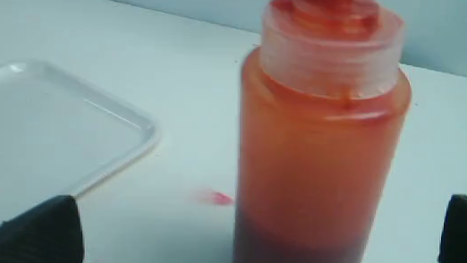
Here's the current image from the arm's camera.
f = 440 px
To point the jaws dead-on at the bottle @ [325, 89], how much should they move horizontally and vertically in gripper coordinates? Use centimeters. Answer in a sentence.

The in-plane displacement from the gripper axis to the bottle @ [325, 89] amounts to 2.4 cm to the right and 3.1 cm up.

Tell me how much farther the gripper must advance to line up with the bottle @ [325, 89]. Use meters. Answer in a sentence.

Projected onto the approach axis, the distance from the fingertips to the bottle @ [325, 89] comes to 0.049 m.

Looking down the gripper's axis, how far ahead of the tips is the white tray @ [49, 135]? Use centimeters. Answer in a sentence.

Ignoring sideways offset, the white tray @ [49, 135] is ahead of the fingertips along the gripper's axis by 24.1 cm.

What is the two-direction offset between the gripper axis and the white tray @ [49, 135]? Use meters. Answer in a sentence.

To line the gripper up with the white tray @ [49, 135] in its own frame, it should move 0.168 m to the left and 0.061 m down.

